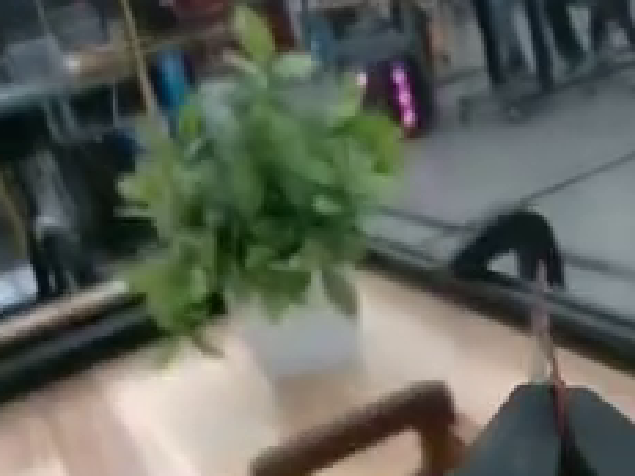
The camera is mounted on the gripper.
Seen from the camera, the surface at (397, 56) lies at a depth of 192.3 inches.
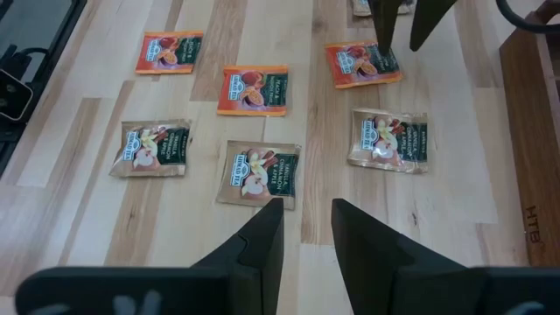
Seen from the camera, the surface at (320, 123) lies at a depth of 11.8 inches.
